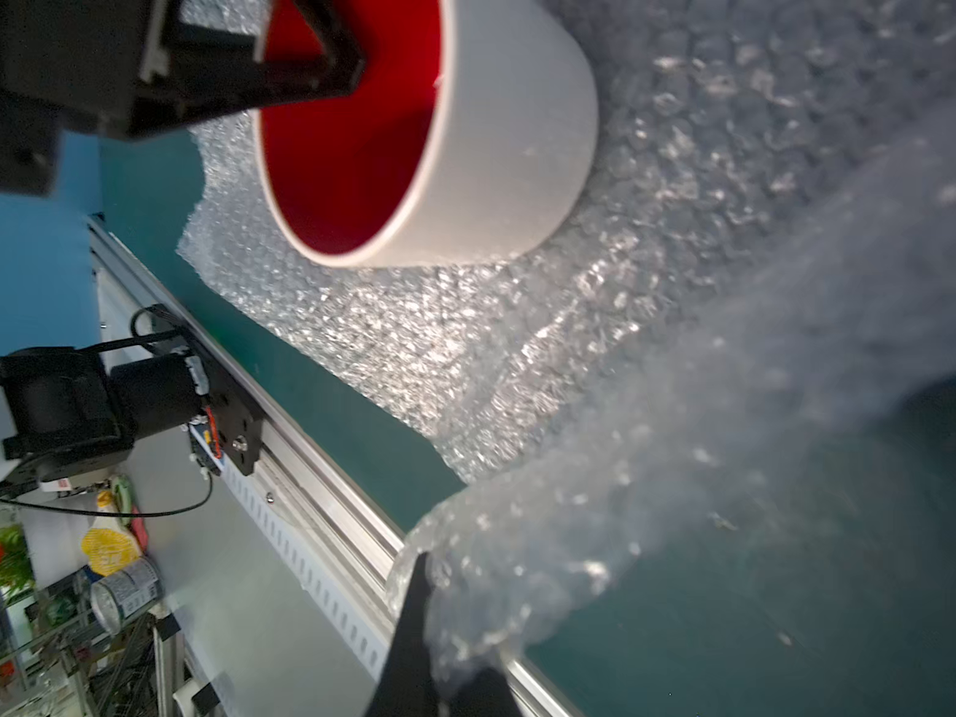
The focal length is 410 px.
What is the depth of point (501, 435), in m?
0.184
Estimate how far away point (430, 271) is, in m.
0.191
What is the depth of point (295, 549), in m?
0.341
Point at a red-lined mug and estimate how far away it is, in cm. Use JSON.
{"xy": [433, 170], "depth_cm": 9.7}
